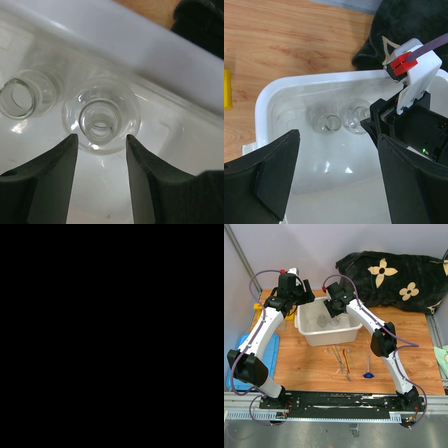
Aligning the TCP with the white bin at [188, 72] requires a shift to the right.
